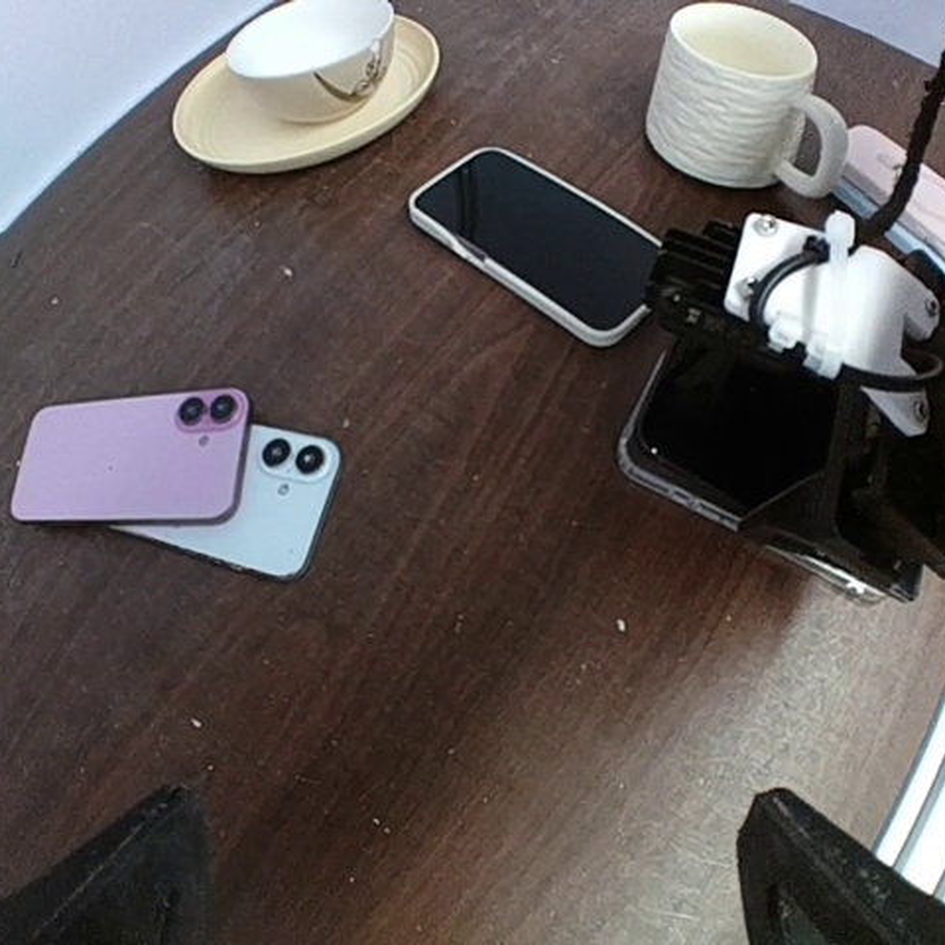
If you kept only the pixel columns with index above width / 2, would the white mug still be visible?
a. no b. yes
b
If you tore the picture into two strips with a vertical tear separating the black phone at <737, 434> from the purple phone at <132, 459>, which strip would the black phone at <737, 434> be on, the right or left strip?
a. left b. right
b
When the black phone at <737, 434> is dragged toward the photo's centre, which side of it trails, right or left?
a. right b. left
a
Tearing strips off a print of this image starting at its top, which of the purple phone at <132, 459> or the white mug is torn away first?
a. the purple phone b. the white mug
b
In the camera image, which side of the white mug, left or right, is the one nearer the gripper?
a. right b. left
b
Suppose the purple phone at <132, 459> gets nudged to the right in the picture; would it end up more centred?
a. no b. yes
b
